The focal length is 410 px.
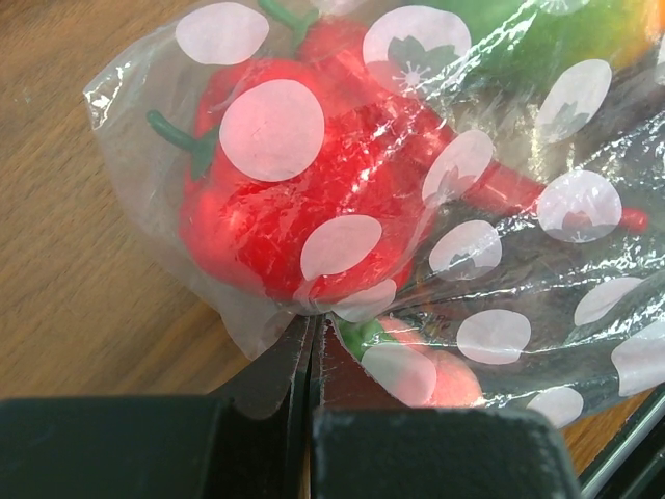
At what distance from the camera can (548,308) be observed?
151mm

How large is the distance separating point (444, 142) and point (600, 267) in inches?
3.14

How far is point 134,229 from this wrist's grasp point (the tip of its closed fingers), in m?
0.084

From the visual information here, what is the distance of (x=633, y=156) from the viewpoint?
149 millimetres

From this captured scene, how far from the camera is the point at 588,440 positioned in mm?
243

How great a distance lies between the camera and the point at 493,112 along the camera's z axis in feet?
0.456

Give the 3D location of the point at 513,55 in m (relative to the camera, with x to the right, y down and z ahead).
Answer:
(0.060, -0.067, 0.137)

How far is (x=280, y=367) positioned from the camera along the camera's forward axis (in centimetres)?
9.1

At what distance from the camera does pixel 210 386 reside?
0.592 feet

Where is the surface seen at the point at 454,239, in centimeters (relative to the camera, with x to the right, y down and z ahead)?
(4.1, -0.5, 14.4)

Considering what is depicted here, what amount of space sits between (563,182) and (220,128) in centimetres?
11.9

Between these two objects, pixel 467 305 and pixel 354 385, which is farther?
pixel 467 305

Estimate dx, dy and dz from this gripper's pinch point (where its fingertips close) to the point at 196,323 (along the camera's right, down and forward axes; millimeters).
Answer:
(-54, 6, 27)

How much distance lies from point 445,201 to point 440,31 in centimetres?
5.4

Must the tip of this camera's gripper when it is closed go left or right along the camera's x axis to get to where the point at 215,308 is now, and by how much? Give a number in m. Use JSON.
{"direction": "left", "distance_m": 0.045}

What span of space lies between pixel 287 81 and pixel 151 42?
7.1cm

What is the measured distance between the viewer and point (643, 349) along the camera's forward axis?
0.499ft

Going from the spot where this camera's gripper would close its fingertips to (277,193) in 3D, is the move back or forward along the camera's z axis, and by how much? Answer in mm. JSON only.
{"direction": "back", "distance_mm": 34}

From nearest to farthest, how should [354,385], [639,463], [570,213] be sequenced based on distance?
1. [354,385]
2. [570,213]
3. [639,463]

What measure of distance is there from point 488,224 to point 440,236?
0.062 ft

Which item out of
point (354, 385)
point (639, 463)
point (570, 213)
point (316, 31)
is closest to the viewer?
point (354, 385)

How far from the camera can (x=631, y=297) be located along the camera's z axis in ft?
0.499

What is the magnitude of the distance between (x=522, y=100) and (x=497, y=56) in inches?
0.69

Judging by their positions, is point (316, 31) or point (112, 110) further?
point (112, 110)

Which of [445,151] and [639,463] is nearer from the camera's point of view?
[445,151]

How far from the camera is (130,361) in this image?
6.71 inches

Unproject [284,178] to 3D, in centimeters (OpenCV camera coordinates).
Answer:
(-1.5, -2.1, 11.3)
